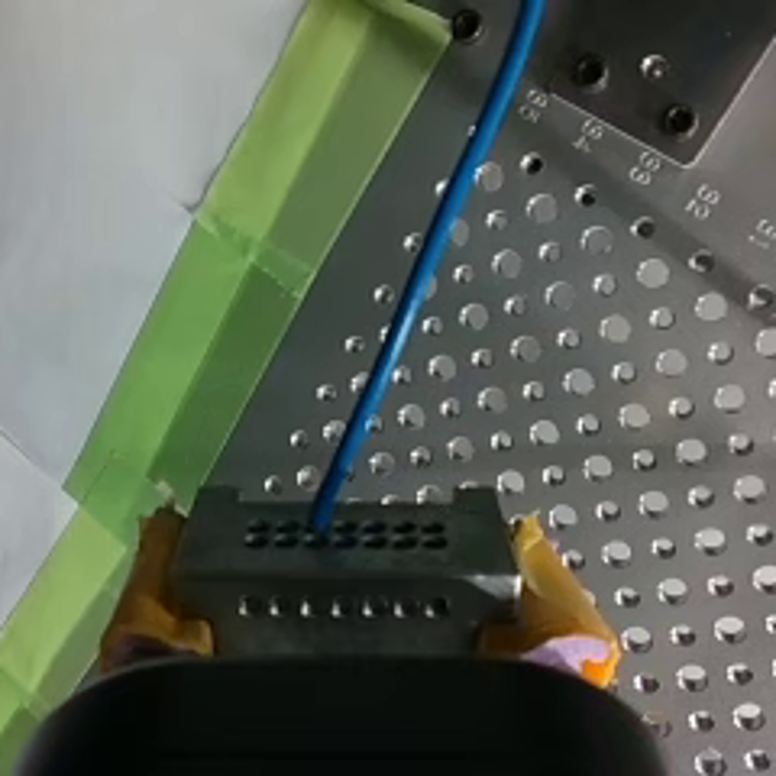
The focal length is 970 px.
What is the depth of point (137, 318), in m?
0.362
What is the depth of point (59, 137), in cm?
36.6
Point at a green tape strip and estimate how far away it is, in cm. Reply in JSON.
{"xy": [363, 53], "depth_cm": 32.2}
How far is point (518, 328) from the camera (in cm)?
31.5
